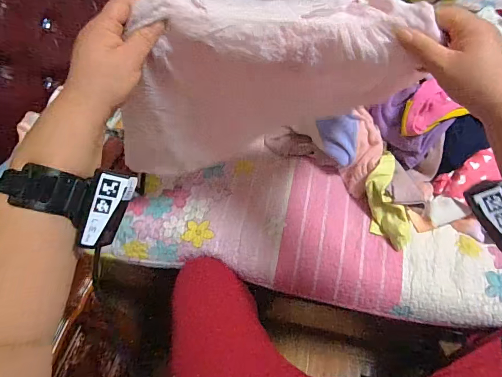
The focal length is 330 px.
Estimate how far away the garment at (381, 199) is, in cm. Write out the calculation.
Edge pixels: (380, 157), (403, 248)
Actual size ≈ 19.2 cm
Apparent size = √((403 − 380)² + (248 − 157)²) = 94 px
Distance = focal length × actual size ÷ apparent size = 330 × 19.2 ÷ 94 = 67.4 cm
